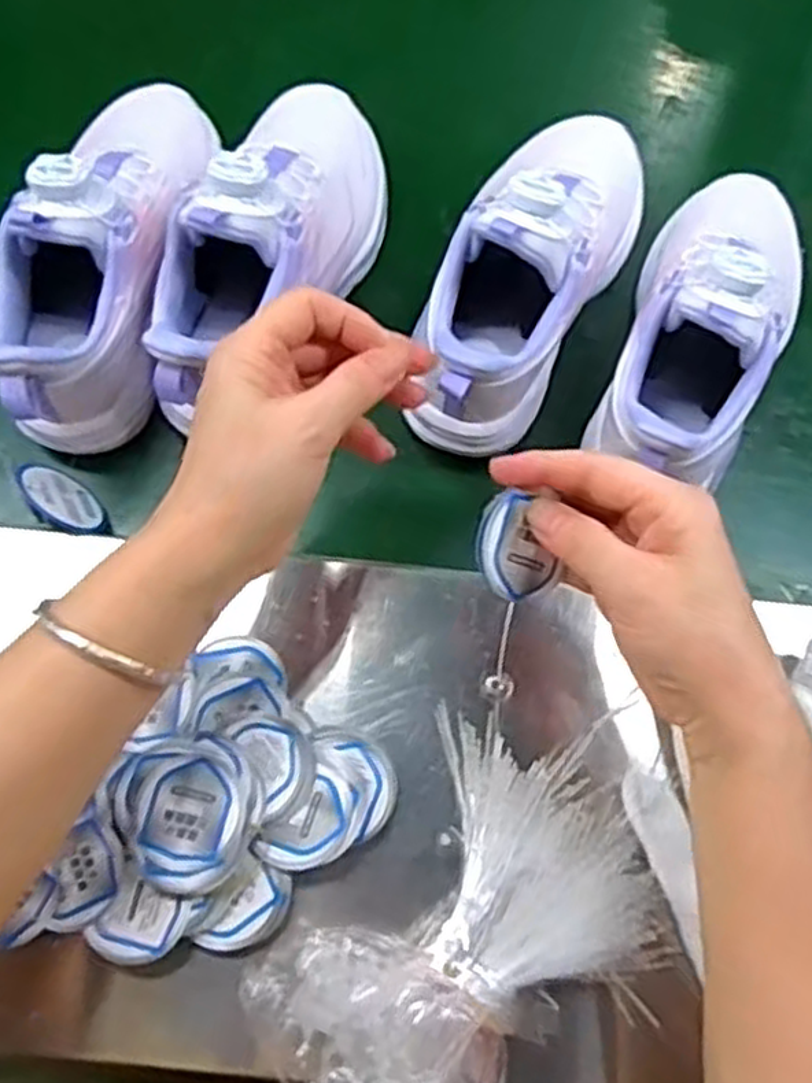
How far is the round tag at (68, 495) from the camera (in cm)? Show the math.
Edges: (16, 471), (109, 531)
Physical span across the view: about 5.8 cm
Span in the image = sqrt((109 - 16)^2 + (531 - 471)^2) = 111 px
Focal length: about 940 px
Depth = focal length * physical span / span in the image = 940 * 5.8 / 111 = 49.1 cm
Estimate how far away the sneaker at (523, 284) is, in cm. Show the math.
Edges: (613, 118), (427, 442)
Physical span across the view: about 19.9 cm
Span in the image = sqrt((613 - 427)^2 + (442 - 118)^2) = 374 px
Depth = focal length * physical span / span in the image = 940 * 19.9 / 374 = 50.0 cm
